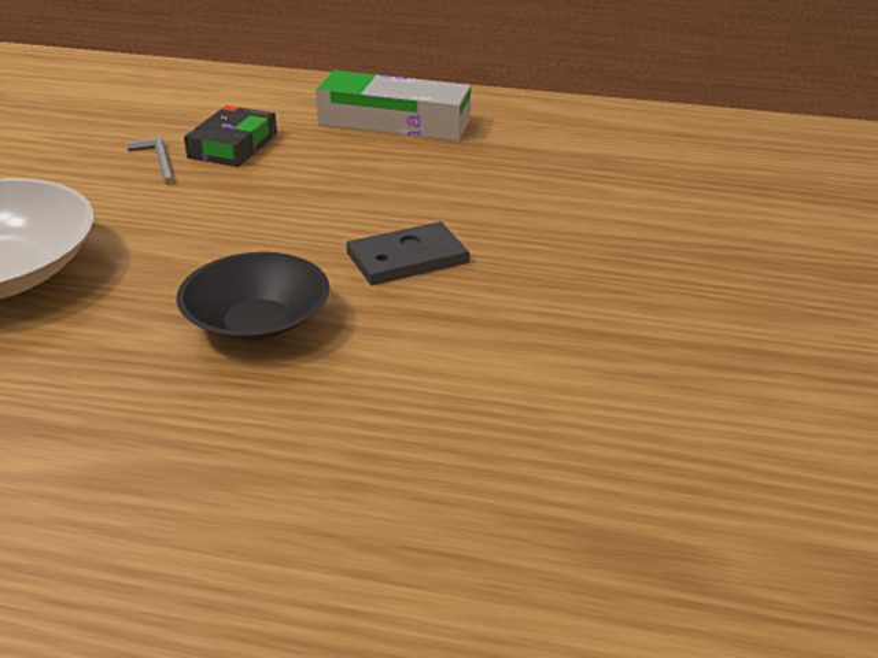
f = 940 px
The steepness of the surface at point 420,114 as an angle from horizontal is 90°.
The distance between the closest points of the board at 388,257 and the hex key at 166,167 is 0.15 m.
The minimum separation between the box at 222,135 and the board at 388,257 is 0.14 m.
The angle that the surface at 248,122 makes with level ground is 1°.
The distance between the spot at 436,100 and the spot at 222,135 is 0.16 m.
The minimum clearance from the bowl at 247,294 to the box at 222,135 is 0.15 m.
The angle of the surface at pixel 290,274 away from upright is 48°.
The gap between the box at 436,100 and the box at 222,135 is 0.03 m.
